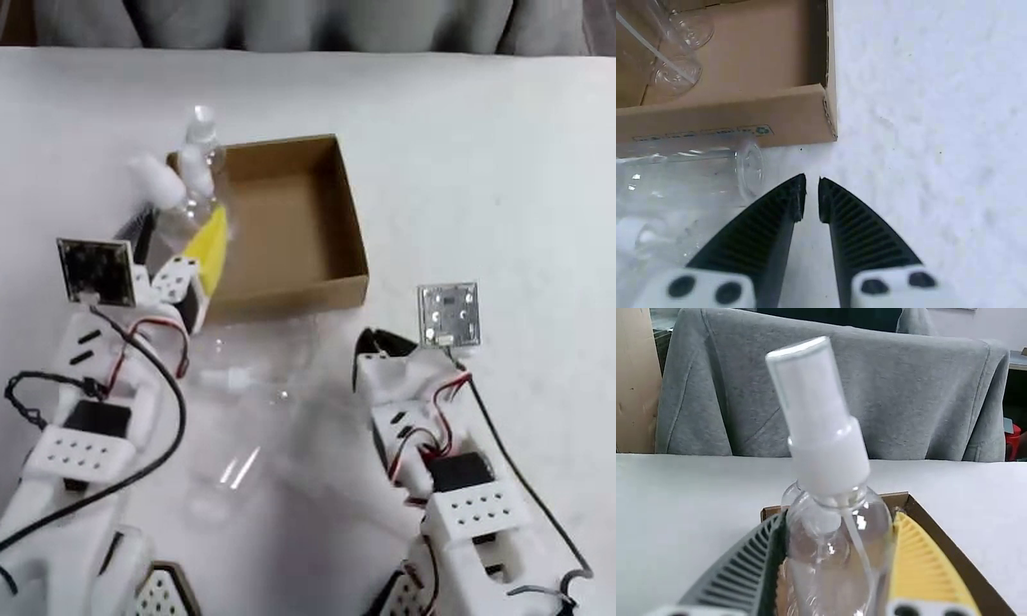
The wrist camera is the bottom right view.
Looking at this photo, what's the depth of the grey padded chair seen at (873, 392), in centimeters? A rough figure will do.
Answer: Its depth is about 43 cm.
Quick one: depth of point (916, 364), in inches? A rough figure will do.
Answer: Point (916, 364) sits about 16 in away.
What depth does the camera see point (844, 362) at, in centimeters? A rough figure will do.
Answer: 39 cm.
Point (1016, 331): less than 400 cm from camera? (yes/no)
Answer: yes
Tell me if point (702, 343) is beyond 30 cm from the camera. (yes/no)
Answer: yes
